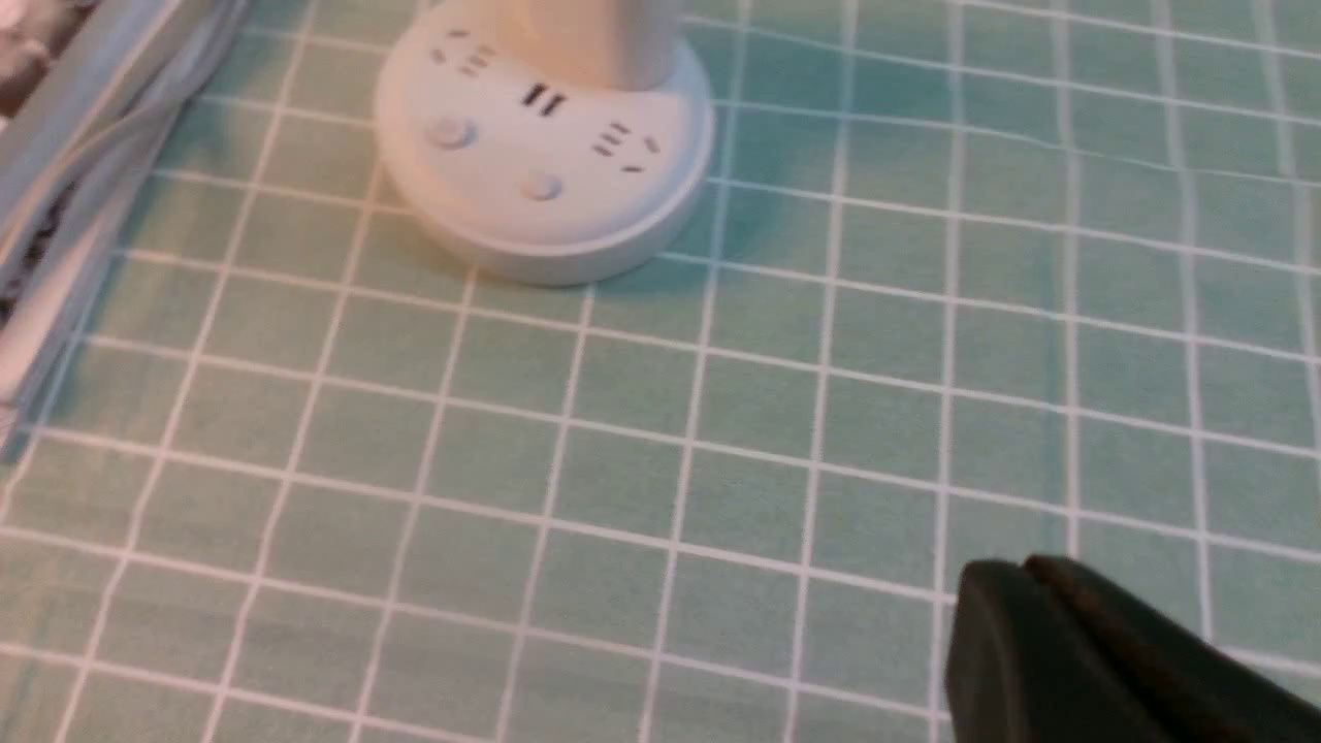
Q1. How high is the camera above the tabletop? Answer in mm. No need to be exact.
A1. 341

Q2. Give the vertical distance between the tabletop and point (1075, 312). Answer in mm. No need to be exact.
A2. 0

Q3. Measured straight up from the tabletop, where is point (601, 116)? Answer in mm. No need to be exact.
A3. 30

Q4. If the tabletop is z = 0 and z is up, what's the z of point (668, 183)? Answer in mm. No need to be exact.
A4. 28

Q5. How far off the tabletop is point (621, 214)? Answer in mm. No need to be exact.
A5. 29

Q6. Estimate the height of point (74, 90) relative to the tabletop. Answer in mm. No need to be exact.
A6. 42

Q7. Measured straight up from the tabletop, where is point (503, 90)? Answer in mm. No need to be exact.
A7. 30

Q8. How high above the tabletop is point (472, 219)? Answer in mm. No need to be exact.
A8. 29

